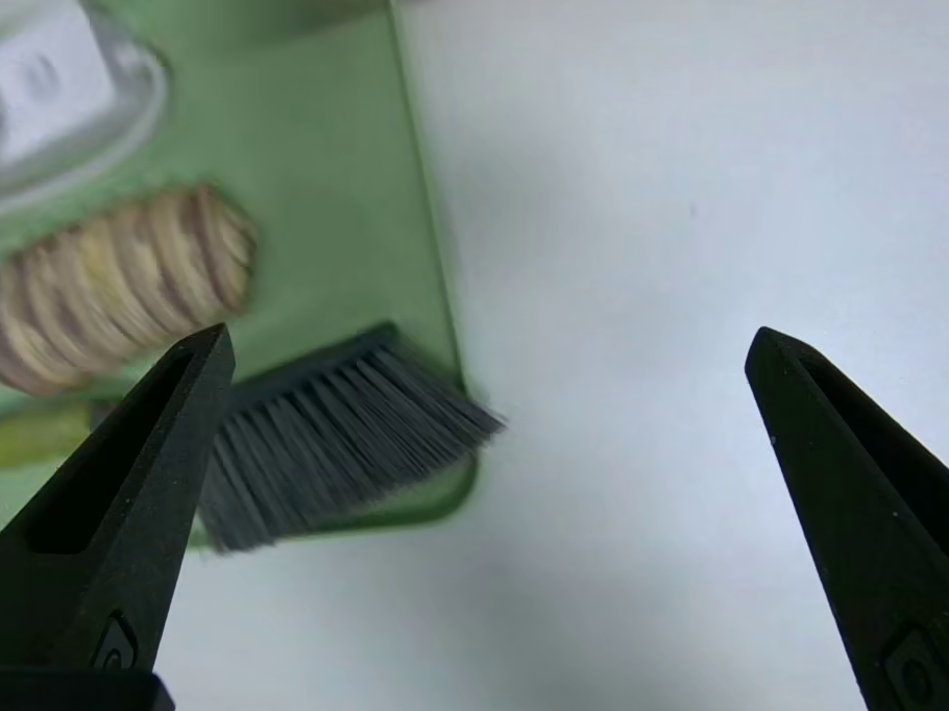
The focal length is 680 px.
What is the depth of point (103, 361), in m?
0.315
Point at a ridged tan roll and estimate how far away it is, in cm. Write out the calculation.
Pixel: (134, 279)
Endpoints: (82, 223), (140, 354)
Size in the image = sqrt((140 - 82)^2 + (354 - 223)^2) = 143 px
True size: about 6.2 cm
Depth = focal length * true size / size in the image = 680 * 6.2 / 143 = 29.5 cm
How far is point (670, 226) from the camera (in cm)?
27.8
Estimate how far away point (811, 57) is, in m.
0.257
